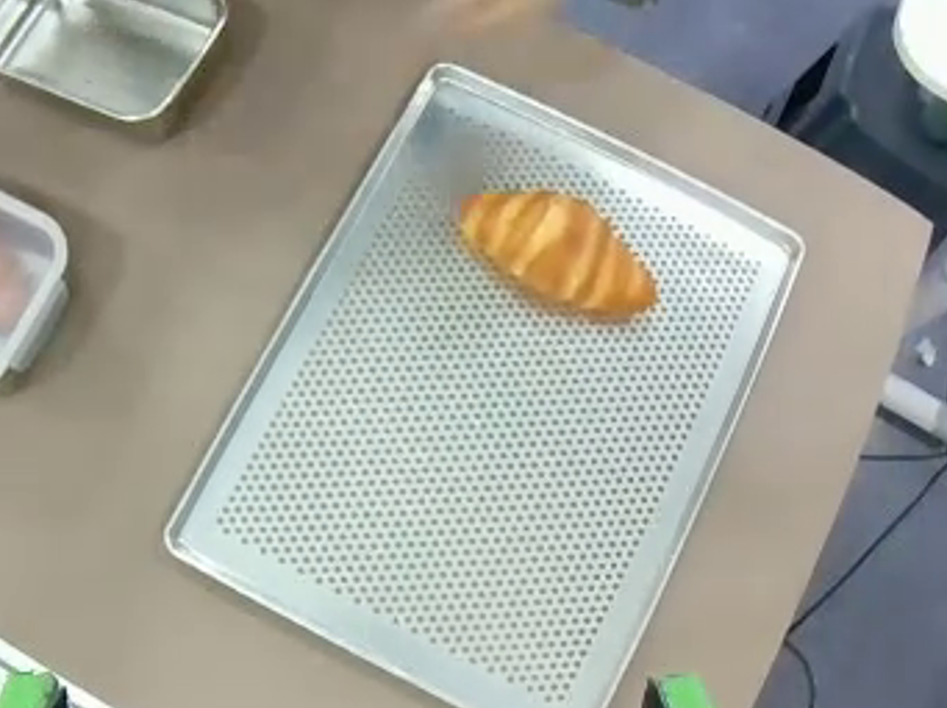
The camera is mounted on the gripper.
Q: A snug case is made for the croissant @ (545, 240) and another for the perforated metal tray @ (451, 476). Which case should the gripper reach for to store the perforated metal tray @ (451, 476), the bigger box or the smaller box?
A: the bigger box
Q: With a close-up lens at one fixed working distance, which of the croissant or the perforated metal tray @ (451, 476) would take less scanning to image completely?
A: the croissant
